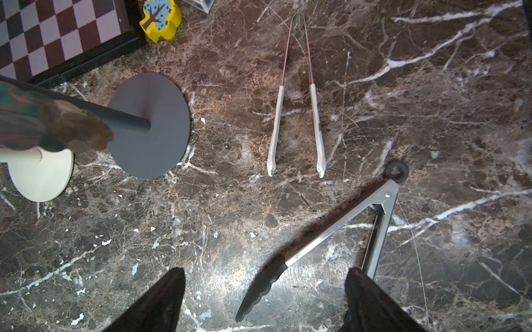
If each half of the frame held a separate inventory, which half's inventory, right or left, would contain the yellow toy?
Options: right | left
left
Should a person facing the camera turn right to look at the yellow toy?
Options: yes | no
yes
